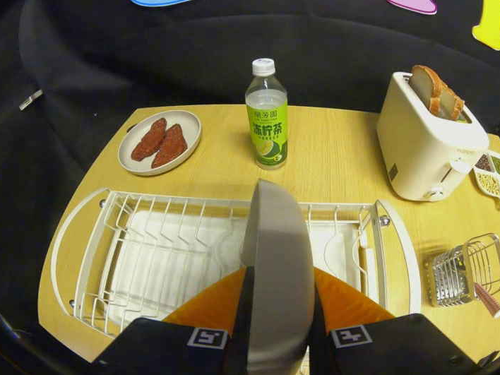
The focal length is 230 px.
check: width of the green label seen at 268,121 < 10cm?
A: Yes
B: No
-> A
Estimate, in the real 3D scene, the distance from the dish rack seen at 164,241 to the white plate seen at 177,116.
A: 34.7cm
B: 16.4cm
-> A
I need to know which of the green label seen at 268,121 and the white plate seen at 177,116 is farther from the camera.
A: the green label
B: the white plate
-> B
